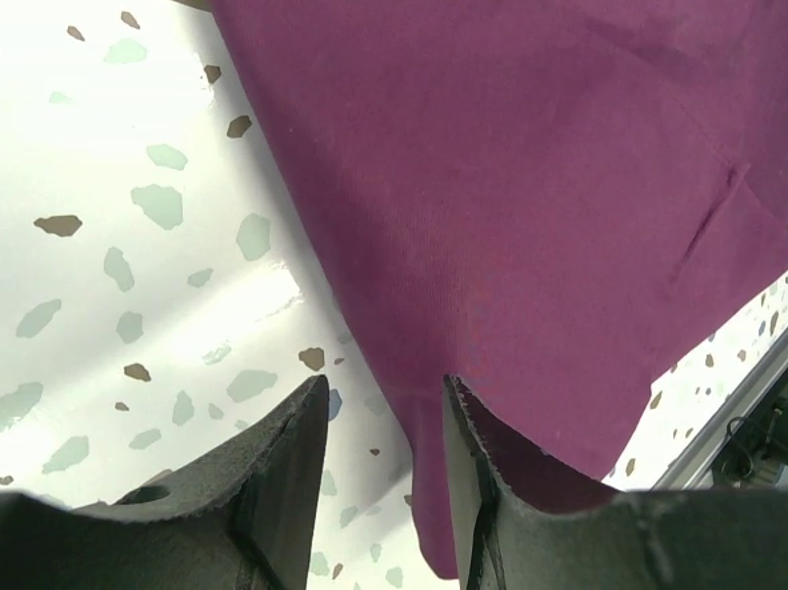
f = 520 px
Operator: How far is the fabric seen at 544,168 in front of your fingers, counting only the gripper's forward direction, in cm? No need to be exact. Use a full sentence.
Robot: In the pointing direction, the distance still to close between the jaws and the fabric seen at 544,168 is 11 cm.
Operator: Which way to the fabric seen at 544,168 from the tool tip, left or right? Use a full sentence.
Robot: For alignment with the fabric seen at 544,168, the direction of travel is right.
